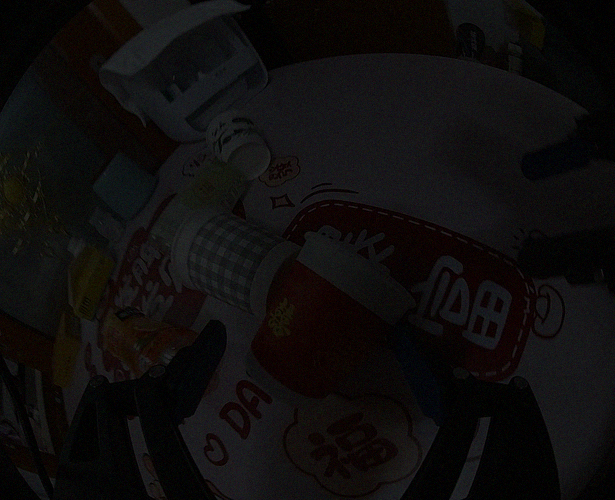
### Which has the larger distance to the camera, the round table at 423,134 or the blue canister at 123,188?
The blue canister.

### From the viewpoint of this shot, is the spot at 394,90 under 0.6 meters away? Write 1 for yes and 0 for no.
1

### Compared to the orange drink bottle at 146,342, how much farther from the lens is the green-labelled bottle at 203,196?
0.067 meters.

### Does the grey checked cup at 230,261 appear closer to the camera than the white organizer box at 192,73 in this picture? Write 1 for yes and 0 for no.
1

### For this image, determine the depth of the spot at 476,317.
0.119 meters.

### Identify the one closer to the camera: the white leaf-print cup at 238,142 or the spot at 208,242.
The spot at 208,242.

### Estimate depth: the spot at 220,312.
0.197 meters.

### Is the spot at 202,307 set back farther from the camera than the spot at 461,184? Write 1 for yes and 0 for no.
1

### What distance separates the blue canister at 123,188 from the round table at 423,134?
0.503 meters.

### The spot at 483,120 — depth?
0.182 meters.

